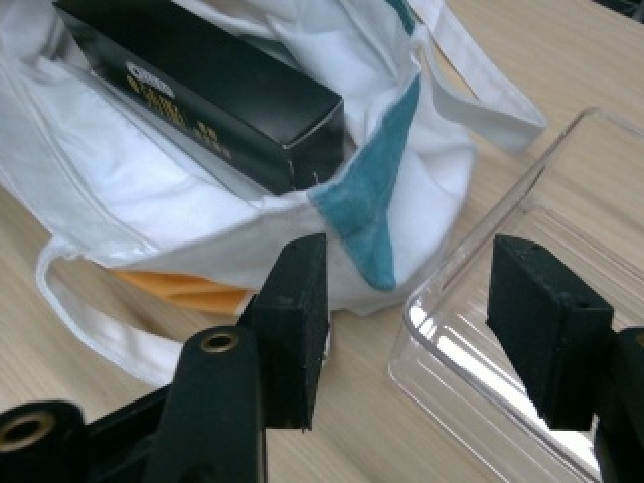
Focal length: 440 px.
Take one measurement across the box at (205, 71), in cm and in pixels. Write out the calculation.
Real span ~ 6.5 cm
Edge pixels: (173, 126), (228, 34)
Span in pixels = sqrt((228 - 173)**2 + (126 - 34)**2) = 107 px
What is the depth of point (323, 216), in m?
0.15
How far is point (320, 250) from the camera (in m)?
0.09
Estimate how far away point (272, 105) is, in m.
0.23
